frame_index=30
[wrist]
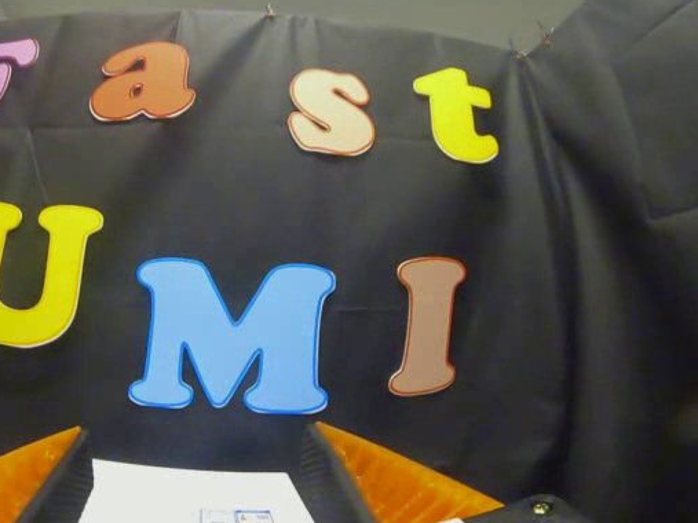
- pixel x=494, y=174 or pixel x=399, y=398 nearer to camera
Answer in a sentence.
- In the depth comparison of pixel x=494, y=174 and pixel x=399, y=398, the closer one is pixel x=399, y=398.
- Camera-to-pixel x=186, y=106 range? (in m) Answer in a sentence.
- The estimated depth of pixel x=186, y=106 from the camera is 0.790 m.
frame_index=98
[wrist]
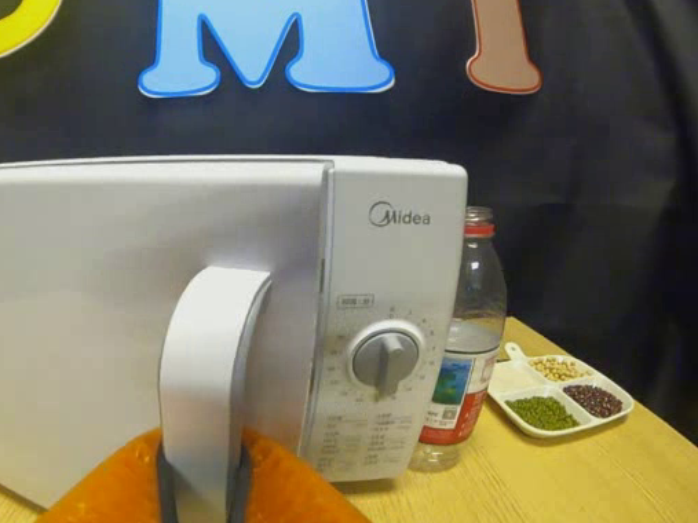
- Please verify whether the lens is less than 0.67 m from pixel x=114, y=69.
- yes
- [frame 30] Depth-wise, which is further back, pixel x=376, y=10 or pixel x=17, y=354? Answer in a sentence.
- Of pixel x=376, y=10 and pixel x=17, y=354, the more distant from the viewpoint is pixel x=376, y=10.
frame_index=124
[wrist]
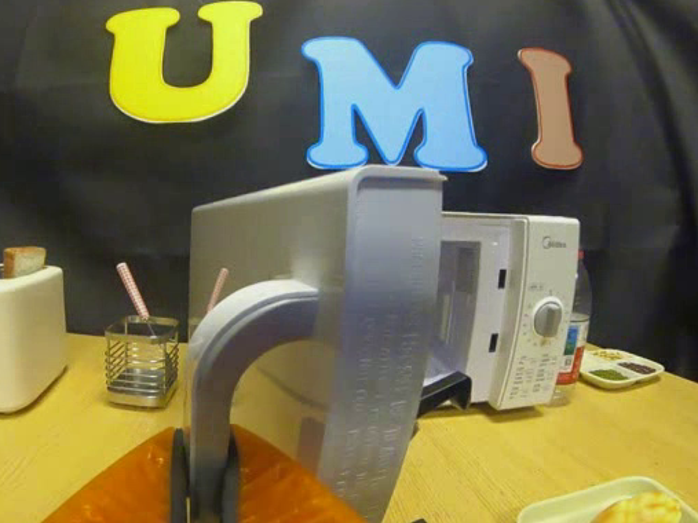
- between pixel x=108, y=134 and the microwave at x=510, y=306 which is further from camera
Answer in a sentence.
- As for pixel x=108, y=134 and the microwave at x=510, y=306, the farther away is pixel x=108, y=134.
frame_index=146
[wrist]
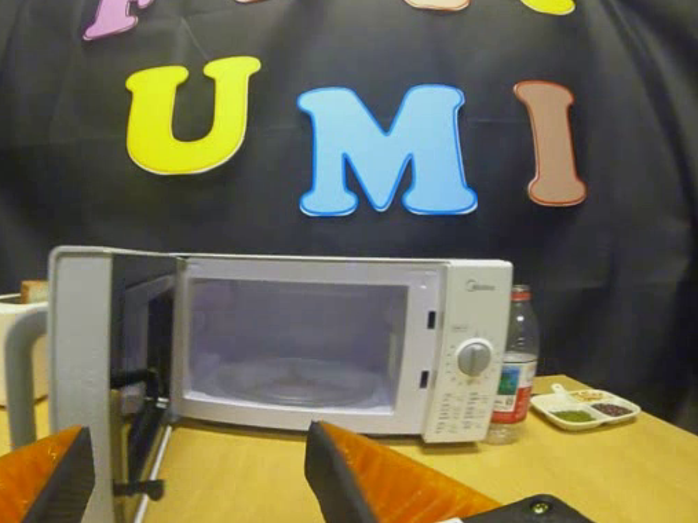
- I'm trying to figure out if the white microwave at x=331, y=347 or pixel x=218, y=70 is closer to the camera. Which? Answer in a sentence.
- In this photo, of the white microwave at x=331, y=347 and pixel x=218, y=70, the one closer to the camera is the white microwave at x=331, y=347.
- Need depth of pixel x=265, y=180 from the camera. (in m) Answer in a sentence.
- The estimated depth of pixel x=265, y=180 from the camera is 0.839 m.
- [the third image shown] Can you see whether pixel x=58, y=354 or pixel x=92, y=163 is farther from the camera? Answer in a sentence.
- Measured from the camera, the farther of pixel x=58, y=354 and pixel x=92, y=163 is pixel x=92, y=163.
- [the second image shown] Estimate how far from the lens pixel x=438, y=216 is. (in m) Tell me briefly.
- Pixel x=438, y=216 has a depth from the camera of 0.217 m.
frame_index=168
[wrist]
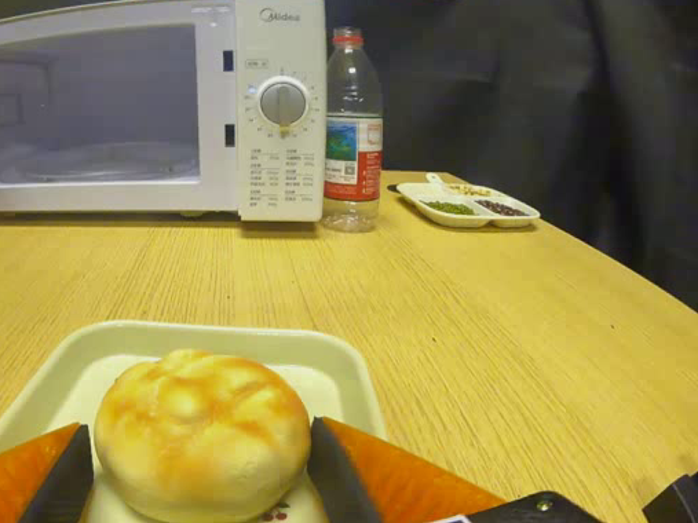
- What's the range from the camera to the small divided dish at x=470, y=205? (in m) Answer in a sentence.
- The distance from the camera to the small divided dish at x=470, y=205 is 0.507 m.
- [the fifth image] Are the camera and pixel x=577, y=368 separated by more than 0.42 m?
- no
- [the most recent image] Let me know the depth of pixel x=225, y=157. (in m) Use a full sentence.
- The distance between the camera and pixel x=225, y=157 comes out to 0.377 m.
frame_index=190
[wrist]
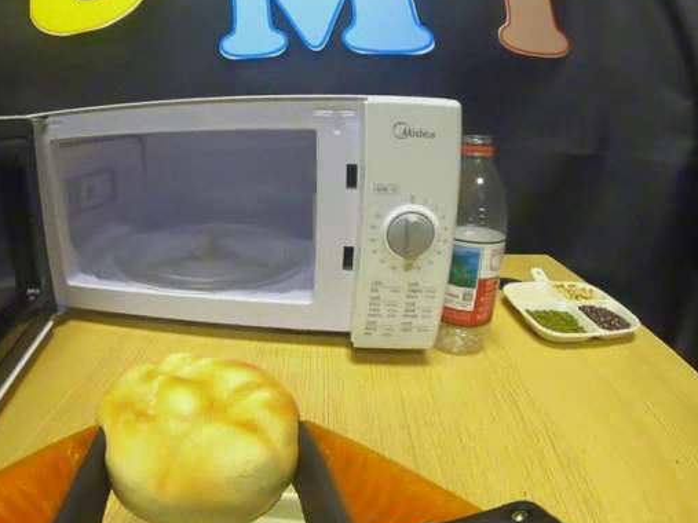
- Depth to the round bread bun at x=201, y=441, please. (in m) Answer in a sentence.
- The distance from the camera to the round bread bun at x=201, y=441 is 0.112 m.
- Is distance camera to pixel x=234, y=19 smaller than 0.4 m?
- no
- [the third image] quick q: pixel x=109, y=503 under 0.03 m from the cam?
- no
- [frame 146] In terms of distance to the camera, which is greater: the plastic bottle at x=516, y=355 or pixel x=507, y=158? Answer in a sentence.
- Between pixel x=507, y=158 and the plastic bottle at x=516, y=355, the one that lies farther from the camera is pixel x=507, y=158.
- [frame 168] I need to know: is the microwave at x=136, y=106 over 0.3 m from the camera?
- yes
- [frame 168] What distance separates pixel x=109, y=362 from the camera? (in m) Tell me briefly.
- The depth of pixel x=109, y=362 is 0.193 m.
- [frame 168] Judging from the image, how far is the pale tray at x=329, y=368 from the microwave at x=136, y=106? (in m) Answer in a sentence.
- distance from the pale tray at x=329, y=368 to the microwave at x=136, y=106 is roughly 0.327 m
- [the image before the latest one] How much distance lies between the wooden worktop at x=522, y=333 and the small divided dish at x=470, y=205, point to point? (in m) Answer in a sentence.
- As the crow flies, the wooden worktop at x=522, y=333 to the small divided dish at x=470, y=205 is 0.267 m.
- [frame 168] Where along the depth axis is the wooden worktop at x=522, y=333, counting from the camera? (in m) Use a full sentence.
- The distance between the camera and the wooden worktop at x=522, y=333 comes out to 0.271 m.
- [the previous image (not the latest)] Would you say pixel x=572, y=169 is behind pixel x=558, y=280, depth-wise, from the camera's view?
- yes
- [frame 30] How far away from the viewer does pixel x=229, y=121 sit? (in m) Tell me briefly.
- Pixel x=229, y=121 has a depth from the camera of 0.806 m.
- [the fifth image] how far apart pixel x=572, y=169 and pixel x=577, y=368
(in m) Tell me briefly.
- distance from pixel x=572, y=169 to pixel x=577, y=368 is roughly 0.665 m
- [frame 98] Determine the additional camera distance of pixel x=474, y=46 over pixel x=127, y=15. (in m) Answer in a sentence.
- The depth of pixel x=474, y=46 exceeds that of pixel x=127, y=15 by 0.096 m.
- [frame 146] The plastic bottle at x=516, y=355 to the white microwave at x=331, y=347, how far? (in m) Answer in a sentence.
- Measured point to point, the plastic bottle at x=516, y=355 and the white microwave at x=331, y=347 are 0.216 m apart.
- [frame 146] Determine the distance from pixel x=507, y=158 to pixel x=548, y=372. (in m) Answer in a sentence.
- The real-world distance between pixel x=507, y=158 and pixel x=548, y=372 is approximately 0.470 m.
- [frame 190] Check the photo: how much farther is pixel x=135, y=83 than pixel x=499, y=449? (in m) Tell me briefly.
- The range offset of pixel x=135, y=83 beyond pixel x=499, y=449 is 0.355 m.
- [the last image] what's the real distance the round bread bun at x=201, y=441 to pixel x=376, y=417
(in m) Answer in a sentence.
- The distance from the round bread bun at x=201, y=441 to pixel x=376, y=417 is 0.217 m.
